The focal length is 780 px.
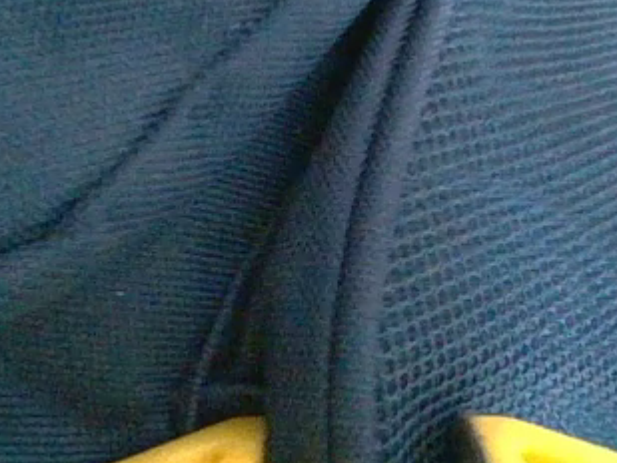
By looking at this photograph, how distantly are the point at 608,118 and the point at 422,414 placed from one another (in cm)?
6.0

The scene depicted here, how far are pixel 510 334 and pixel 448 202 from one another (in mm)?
19

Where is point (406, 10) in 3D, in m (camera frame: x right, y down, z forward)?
(0.012, -0.027, 0.092)

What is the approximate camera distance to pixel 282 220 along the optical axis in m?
0.091

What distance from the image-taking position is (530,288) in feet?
0.329

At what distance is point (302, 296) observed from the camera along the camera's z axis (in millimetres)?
85

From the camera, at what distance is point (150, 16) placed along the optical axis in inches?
2.87

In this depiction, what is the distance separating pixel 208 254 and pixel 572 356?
0.052 metres

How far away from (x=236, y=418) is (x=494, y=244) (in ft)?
0.122

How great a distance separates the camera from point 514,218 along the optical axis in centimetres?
9.9

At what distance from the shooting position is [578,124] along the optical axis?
11.2 cm

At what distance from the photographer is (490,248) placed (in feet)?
0.314

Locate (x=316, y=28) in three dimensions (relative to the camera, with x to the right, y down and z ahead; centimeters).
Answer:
(0.1, -2.3, 8.6)

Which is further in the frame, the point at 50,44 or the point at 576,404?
the point at 576,404

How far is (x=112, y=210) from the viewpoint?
0.240ft

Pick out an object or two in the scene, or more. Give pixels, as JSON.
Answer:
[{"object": "mesh side panel", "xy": [552, 226]}]
